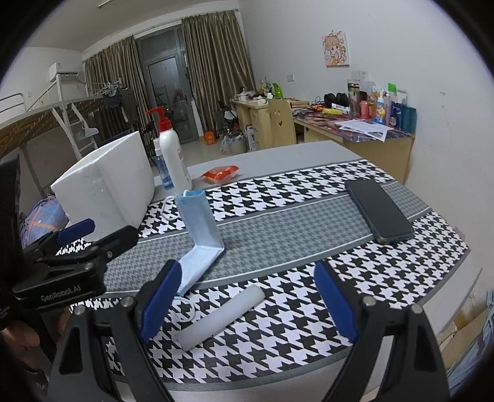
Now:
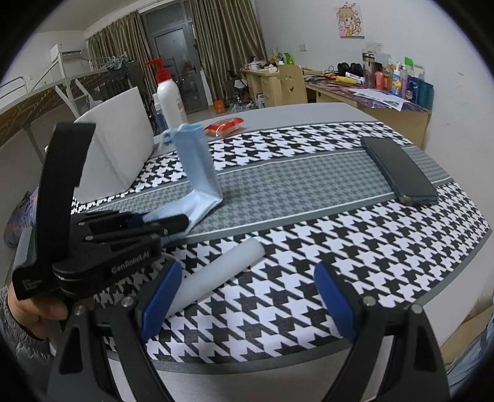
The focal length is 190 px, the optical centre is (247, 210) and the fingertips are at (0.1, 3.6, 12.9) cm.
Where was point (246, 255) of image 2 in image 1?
[250, 298]
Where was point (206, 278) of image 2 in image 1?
[219, 317]
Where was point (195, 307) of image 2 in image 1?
[211, 340]
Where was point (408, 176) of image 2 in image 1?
[385, 216]
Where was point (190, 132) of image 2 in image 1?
[195, 198]
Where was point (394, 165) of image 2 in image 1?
[373, 208]
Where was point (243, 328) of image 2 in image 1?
[251, 353]
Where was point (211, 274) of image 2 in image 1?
[223, 314]
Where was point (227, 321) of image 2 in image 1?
[239, 349]
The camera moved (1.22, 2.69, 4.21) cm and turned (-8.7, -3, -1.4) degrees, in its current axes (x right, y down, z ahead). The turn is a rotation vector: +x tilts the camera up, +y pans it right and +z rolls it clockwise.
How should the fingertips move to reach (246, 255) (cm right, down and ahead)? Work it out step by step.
In image 1: (250, 298)
Lens distortion: small
Corrected for the turn = (250, 298) rotated by (8.7, 3, 1.4) degrees = (258, 265)
Disparity in x = 258 − 246 = 12 px
Pixels from centre = 258 − 247 = 11 px
Depth = (focal length × move right − pixels from centre × move ahead) / disparity = (190 × 1.22 − 11 × 4.21) / 12 = (231.8 − 46.31) / 12 = 185.49 / 12 = 15.5 cm
Right of the camera = (x − centre x) × depth / focal length = (246 − 247) × 15.5 / 190 = -0.1 cm
Down from the camera = (y − centre y) × depth / focal length = (255 − 210) × 15.5 / 190 = 3.7 cm
Offset = (right, down, depth) − fingertips = (-0.1, 3.7, 15.5) − (0.1, 3.6, 12.9) = (-0.2, 0.1, 2.6) cm
If I closed now, would that point be between the fingertips? no
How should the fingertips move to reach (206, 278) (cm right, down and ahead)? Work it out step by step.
In image 1: (219, 317)
Lens distortion: large, but it has little effect on this depth
Corrected for the turn = (219, 317) rotated by (8.7, 3, 1.4) degrees = (229, 281)
Disparity in x = 229 − 206 = 23 px
Pixels from centre = 229 − 247 = -18 px
Depth = (focal length × move right − pixels from centre × move ahead) / disparity = (190 × 1.22 − (-18) × 4.21) / 23 = (231.8 − (-75.78)) / 23 = 307.58 / 23 = 13.4 cm
Right of the camera ≈ -3.1 cm
Down from the camera ≈ 5.1 cm
Offset = (right, down, depth) − fingertips = (-3.1, 5.1, 13.4) − (0.1, 3.6, 12.9) = (-3.2, 1.5, 0.5) cm
If I closed now, would that point be between the fingertips? maybe
